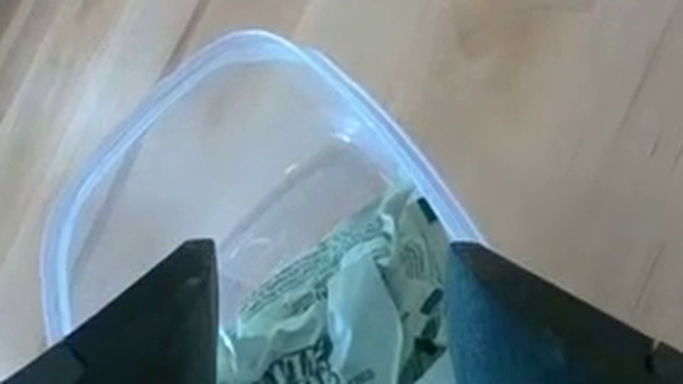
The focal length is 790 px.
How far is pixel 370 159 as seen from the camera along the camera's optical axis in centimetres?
21.2

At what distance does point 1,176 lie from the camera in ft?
0.97

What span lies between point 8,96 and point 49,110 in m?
0.03

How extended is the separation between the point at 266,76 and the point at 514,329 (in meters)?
0.17

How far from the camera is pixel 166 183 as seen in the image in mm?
249

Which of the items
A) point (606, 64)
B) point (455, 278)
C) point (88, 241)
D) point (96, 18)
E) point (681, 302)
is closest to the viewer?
point (455, 278)

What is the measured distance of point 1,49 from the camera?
32.5cm

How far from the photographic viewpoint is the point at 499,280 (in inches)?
3.72

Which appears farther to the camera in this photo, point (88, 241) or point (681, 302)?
point (88, 241)

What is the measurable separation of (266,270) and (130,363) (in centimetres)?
14.9

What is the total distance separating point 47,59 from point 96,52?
30 mm

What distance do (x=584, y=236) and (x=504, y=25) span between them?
0.197ft

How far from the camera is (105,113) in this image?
27.6 cm

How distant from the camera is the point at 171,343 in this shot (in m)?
0.07

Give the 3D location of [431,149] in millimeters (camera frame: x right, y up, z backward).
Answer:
(22, 11, -205)

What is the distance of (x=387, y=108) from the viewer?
0.705 feet

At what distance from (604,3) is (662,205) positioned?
0.171 ft

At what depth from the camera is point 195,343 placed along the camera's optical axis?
0.08 meters

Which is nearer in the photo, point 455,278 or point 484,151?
point 455,278

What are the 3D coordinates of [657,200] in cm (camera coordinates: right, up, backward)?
(6.6, -0.1, -17.4)

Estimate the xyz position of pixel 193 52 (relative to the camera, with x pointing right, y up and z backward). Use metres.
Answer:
(-0.051, 0.048, -0.262)

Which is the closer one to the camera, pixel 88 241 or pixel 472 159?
pixel 472 159

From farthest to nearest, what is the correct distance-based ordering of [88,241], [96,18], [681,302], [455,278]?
[96,18]
[88,241]
[681,302]
[455,278]
